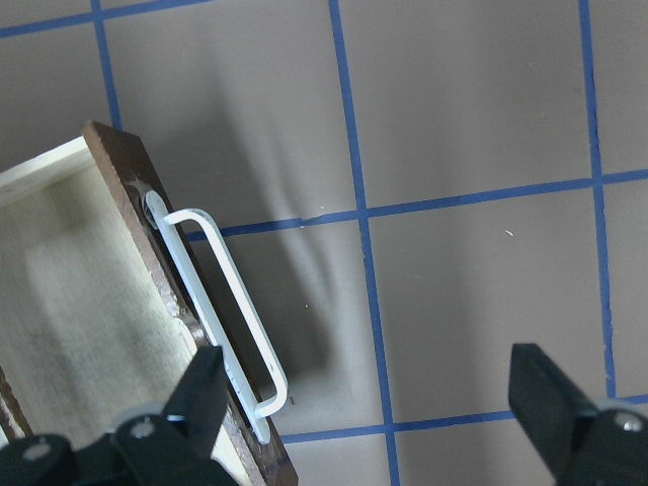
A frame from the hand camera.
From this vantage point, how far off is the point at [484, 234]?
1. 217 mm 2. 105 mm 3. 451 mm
3. 451 mm
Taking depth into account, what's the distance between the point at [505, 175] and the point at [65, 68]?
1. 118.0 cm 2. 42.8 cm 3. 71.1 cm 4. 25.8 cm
2. 42.8 cm
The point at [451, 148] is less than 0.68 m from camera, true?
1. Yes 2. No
1. Yes
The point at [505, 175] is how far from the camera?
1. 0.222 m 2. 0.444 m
2. 0.444 m
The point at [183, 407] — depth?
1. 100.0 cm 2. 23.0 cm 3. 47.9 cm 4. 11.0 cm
4. 11.0 cm
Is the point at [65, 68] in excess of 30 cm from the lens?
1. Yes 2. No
1. Yes
